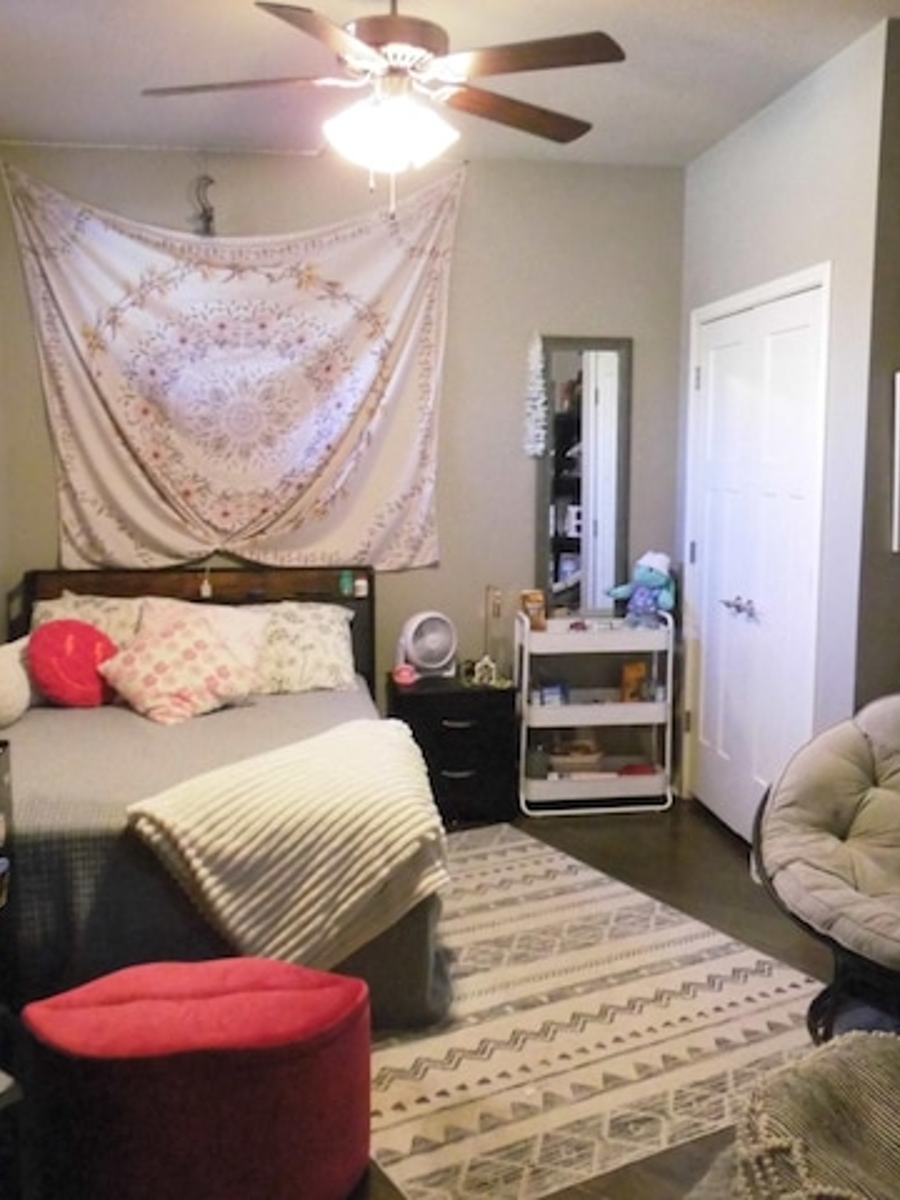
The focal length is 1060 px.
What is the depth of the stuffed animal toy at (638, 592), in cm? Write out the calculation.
Edges: (646, 552), (645, 622)
Actual size ~ 28.8 cm
Apparent size = sqrt((646 - 645)**2 + (622 - 552)**2) = 70 px
Depth = focal length * actual size / apparent size = 1060 * 28.8 / 70 = 436.1 cm
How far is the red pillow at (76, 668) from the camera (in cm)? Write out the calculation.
Edges: (25, 650), (117, 650)
Actual size ~ 30.9 cm
Apparent size = 117 - 25 = 92 px
Depth = focal length * actual size / apparent size = 1060 * 30.9 / 92 = 356.0 cm
